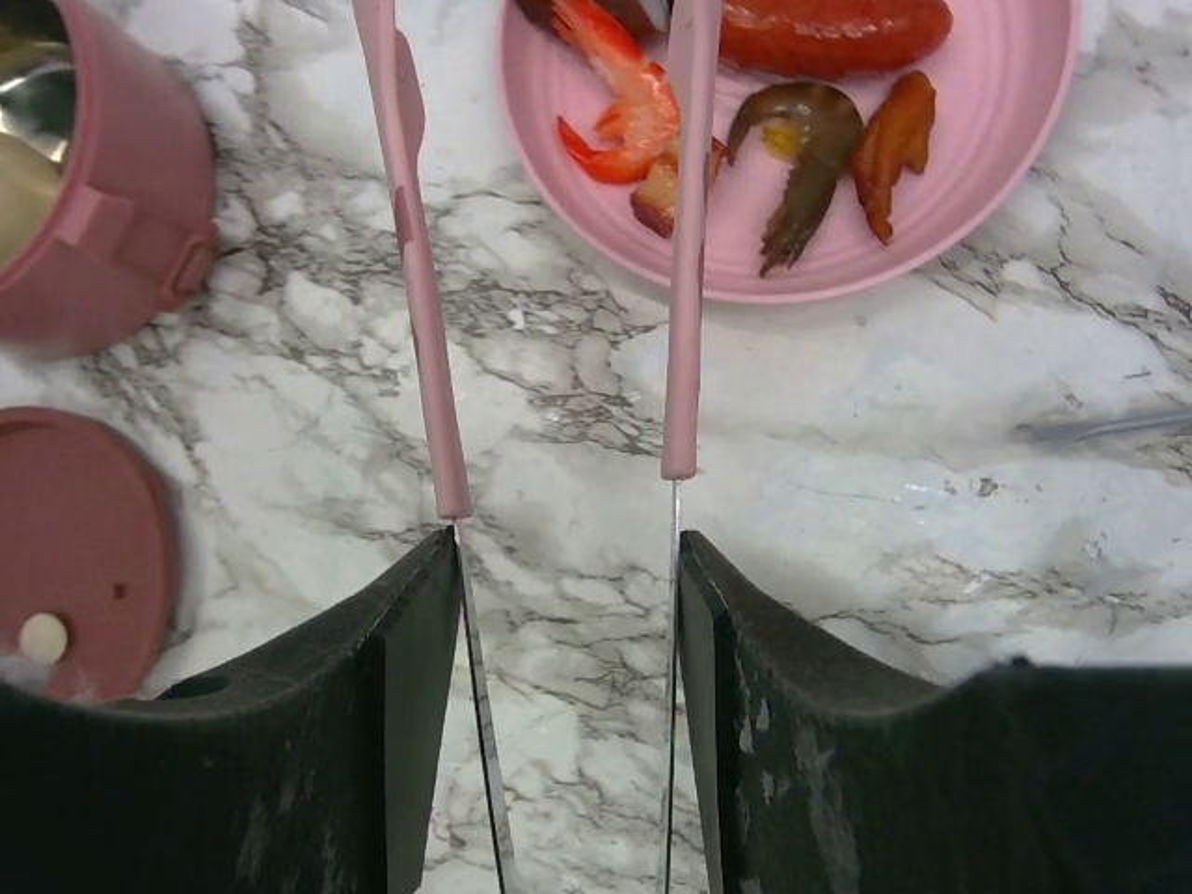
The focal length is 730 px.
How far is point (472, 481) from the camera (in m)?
0.29
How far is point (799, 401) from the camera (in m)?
0.27
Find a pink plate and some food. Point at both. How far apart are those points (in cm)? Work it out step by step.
Pink plate: pixel (1002, 66), depth ≈ 25.8 cm
Food: pixel (896, 140), depth ≈ 25.0 cm
Offset in the image plane ≈ 5.2 cm
Depth offset = 25.8 - 25.0 = 0.8 cm
Total distance = √(offset in the image plane² + depth offset²) = √(5.2² + 0.8²) = 5.3 cm
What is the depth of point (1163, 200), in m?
0.26
